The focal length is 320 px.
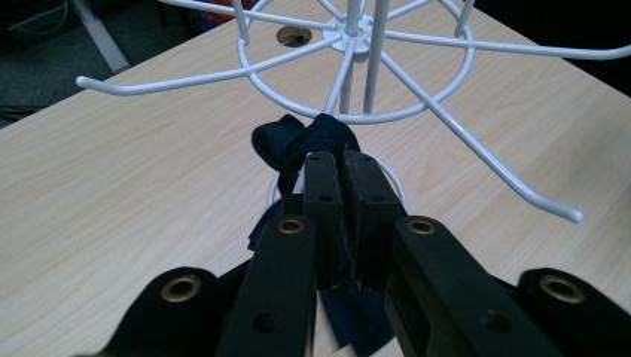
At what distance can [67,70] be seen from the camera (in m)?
1.26

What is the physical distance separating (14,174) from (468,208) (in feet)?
1.55

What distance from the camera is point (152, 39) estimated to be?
1333mm

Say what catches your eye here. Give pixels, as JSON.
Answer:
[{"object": "dark navy cloth", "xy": [298, 142]}]

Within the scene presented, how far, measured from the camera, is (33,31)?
1359 millimetres

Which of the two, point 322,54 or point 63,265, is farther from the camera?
point 322,54

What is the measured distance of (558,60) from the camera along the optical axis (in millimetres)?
424

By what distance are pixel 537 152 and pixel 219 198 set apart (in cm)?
35.1

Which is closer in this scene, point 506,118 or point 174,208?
point 174,208

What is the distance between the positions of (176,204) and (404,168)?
23.8 centimetres

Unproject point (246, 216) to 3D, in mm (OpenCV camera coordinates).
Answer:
(-68, 37, 318)

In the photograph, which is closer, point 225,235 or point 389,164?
point 225,235

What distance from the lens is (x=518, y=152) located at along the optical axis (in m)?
0.36

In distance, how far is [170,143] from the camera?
36.0 centimetres

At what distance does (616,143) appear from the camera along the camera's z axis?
1.201 feet

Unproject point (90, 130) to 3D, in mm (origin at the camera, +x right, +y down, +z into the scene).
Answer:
(-259, -56, 368)

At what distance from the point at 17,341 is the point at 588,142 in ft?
1.95

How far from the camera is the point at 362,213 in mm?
84
